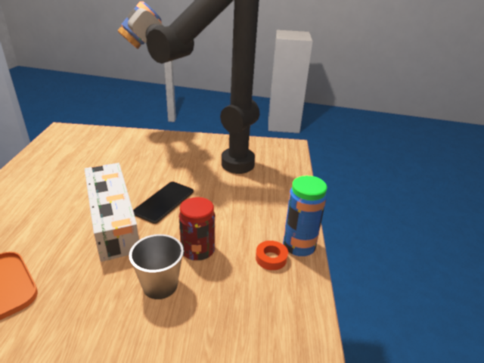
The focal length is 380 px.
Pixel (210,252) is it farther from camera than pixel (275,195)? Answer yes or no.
No.
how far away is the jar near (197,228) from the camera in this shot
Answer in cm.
65.5
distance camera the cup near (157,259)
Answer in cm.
66.0
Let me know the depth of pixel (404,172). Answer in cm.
270.2
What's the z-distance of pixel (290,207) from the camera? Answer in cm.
68.2
